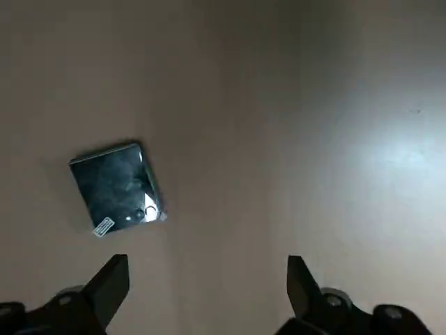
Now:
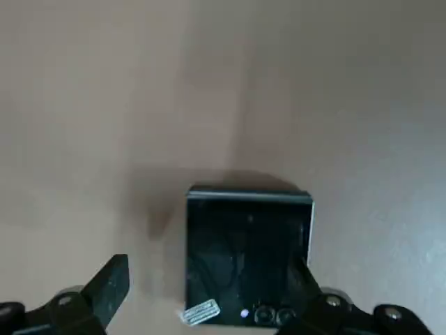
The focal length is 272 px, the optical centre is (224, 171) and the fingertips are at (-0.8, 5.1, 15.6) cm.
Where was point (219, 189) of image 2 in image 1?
[88, 155]
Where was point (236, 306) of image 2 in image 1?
[122, 215]
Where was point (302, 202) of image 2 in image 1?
[132, 147]
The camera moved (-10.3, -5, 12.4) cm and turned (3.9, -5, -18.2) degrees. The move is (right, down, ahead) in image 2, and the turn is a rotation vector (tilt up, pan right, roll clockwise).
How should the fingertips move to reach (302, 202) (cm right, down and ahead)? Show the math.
Same point in image 1: (132, 147)
Lens distortion: small
Without the rotation = (132, 147) rotated by (-3.9, 5, 18.2) degrees = (167, 143)
Shift in x = 167 − 302 = -135 px
Pixels from centre = 167 − 224 = -57 px
Depth = (focal length × move right − pixels from centre × move ahead) / shift = (272 × (-10.3) − (-57) × 12.4) / (-135) = (-2801.6 − (-706.8)) / (-135) = -2094.8 / (-135) = 15.5 cm
Right of the camera = (x − centre x) × depth / focal length = (302 − 224) × 15.5 / 272 = 4.4 cm
Down from the camera = (y − centre y) × depth / focal length = (202 − 171) × 15.5 / 272 = 1.8 cm
From the fingertips = (right, down, depth) − fingertips = (4.4, 1.8, 15.5) − (-0.8, 5.1, 15.6) = (5.2, -3.3, -0.1) cm
Between the fingers? no
